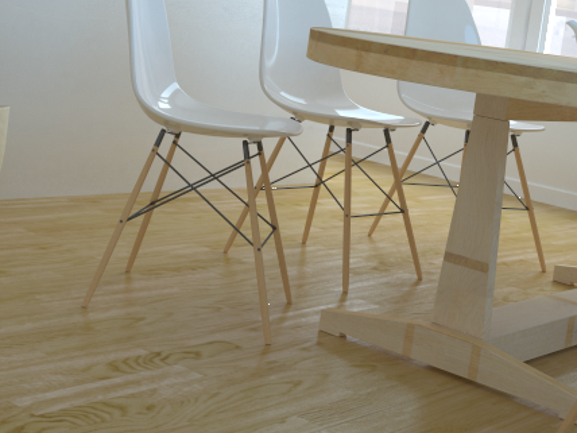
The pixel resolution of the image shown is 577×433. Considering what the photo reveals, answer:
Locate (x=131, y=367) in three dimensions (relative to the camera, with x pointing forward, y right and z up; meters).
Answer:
(2.48, -0.32, -0.30)

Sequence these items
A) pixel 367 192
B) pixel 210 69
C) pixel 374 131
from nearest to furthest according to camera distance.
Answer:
pixel 210 69, pixel 367 192, pixel 374 131

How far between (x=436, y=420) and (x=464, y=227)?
1.60 ft

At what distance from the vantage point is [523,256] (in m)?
4.38

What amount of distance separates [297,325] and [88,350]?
0.63m

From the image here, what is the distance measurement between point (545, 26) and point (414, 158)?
0.95 meters

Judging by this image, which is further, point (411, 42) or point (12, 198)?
point (12, 198)

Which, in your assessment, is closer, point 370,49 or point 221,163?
point 370,49

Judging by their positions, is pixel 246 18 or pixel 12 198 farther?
pixel 246 18

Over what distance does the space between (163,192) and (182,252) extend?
0.97m

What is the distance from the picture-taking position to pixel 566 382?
9.56 feet

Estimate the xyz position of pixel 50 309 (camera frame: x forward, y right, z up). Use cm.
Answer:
(278, -55, -21)

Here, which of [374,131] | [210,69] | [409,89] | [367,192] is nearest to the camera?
[409,89]

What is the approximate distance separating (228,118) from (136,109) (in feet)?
4.25

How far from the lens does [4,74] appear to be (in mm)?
3773

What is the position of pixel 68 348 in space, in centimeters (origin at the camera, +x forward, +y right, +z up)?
(253, -46, -27)

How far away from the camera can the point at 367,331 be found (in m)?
2.91

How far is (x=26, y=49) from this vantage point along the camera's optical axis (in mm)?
3820

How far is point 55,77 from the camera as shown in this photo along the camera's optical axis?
156 inches

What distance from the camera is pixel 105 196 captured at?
4239 mm

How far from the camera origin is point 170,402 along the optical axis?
2.32 meters

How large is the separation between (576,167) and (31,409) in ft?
13.2

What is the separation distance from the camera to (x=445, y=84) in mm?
2299
